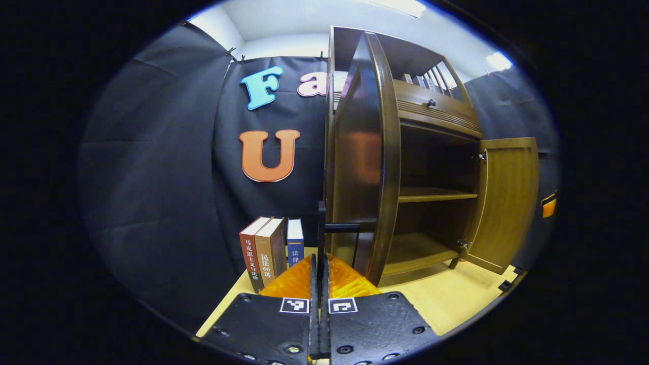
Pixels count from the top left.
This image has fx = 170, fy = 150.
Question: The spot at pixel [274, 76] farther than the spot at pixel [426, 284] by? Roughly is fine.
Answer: Roughly 13 in

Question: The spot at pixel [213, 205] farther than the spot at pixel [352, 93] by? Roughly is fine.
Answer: Roughly 18 in

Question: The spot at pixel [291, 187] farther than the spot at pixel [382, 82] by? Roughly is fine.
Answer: Roughly 26 in

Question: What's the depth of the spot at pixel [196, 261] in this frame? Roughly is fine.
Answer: Roughly 20 in

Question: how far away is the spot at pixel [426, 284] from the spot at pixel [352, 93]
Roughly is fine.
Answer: Roughly 27 in

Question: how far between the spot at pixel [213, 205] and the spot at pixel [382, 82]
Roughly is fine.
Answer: Roughly 32 in

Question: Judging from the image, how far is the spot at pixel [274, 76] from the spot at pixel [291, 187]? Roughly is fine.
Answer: Roughly 29 in

